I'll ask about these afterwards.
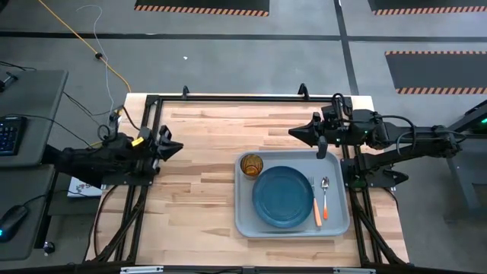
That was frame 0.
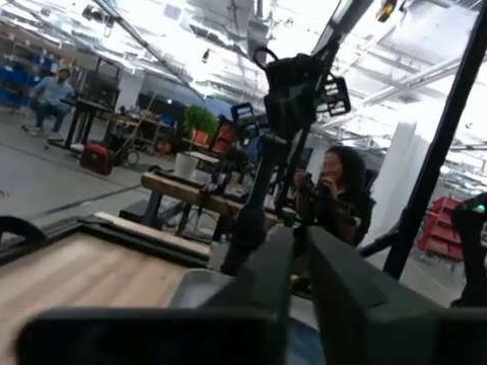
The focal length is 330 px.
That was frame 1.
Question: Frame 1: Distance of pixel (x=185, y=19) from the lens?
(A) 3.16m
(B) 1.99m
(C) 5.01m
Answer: (C) 5.01m

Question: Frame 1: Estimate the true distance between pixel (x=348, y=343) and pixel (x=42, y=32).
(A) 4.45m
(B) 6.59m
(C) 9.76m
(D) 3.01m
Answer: (B) 6.59m

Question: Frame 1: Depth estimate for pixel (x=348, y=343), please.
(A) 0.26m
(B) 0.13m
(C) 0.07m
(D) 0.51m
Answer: (C) 0.07m

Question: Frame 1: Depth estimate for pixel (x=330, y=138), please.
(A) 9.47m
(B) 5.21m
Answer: (B) 5.21m

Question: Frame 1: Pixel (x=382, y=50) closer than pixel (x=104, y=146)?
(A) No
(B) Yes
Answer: (B) Yes

